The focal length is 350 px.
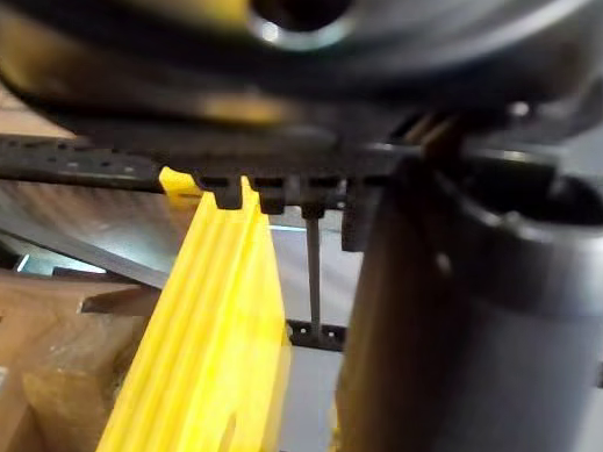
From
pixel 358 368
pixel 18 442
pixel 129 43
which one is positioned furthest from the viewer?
pixel 18 442

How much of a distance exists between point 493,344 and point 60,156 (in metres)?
0.390

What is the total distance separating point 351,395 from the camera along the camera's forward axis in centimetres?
6.7

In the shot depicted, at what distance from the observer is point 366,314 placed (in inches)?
2.49

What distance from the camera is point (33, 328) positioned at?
0.416 m

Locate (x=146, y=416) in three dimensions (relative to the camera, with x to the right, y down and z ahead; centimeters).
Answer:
(-7.8, 9.7, 17.2)

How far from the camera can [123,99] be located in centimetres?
4.8

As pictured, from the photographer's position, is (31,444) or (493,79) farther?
(31,444)

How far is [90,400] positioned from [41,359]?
7.0 centimetres

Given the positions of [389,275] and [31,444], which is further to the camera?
[31,444]

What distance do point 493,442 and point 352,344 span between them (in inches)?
1.10

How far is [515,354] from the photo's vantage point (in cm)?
4.4

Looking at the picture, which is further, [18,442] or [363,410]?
[18,442]

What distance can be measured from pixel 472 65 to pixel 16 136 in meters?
0.432

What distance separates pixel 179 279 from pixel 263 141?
0.568ft

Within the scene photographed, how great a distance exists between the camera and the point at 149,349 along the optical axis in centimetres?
18.7

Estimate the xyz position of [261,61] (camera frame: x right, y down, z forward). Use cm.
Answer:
(-0.5, -2.1, 4.5)

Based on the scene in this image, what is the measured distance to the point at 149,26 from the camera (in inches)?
1.69

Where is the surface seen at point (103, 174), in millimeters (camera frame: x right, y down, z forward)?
(-184, -47, 326)

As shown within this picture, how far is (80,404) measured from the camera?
0.351 metres

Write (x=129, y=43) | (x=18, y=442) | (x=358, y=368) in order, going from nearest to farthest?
(x=129, y=43), (x=358, y=368), (x=18, y=442)

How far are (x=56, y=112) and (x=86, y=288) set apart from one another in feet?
1.754

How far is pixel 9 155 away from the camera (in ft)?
1.096
